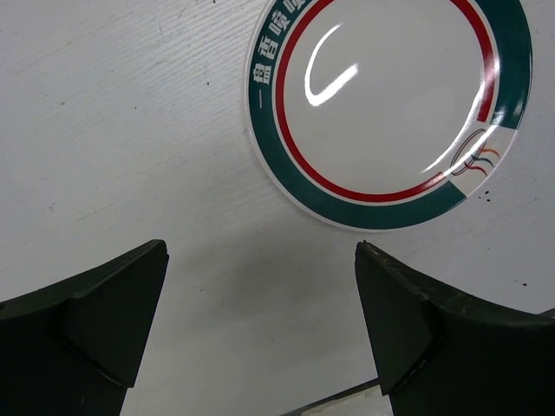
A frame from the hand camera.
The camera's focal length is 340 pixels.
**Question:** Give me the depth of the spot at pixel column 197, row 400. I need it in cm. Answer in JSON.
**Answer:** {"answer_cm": 28.5}

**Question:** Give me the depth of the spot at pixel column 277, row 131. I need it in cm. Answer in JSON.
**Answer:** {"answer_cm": 22.5}

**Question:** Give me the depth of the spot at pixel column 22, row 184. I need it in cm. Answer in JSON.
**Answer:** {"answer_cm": 23.8}

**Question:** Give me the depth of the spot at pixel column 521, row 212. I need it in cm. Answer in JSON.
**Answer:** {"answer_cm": 24.8}

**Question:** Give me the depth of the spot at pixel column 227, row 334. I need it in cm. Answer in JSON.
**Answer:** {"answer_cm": 26.9}

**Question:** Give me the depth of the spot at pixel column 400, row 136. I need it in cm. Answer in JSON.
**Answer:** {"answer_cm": 22.9}

